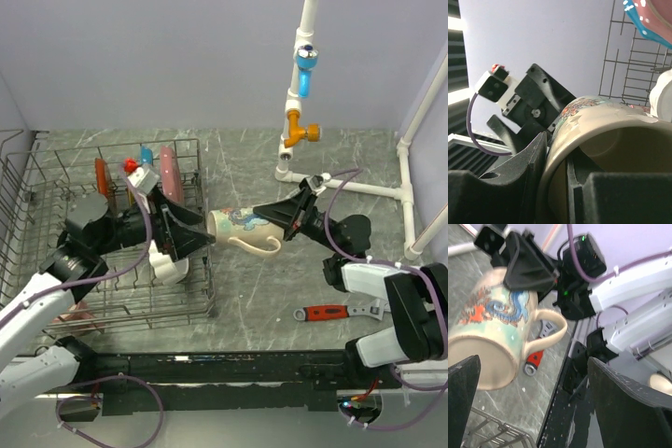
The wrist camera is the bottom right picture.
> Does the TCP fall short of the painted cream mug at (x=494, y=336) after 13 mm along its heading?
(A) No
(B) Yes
B
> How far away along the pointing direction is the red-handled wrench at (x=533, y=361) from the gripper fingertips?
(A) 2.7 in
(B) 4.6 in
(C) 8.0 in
C
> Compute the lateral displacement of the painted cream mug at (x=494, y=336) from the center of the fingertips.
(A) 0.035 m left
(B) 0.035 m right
A
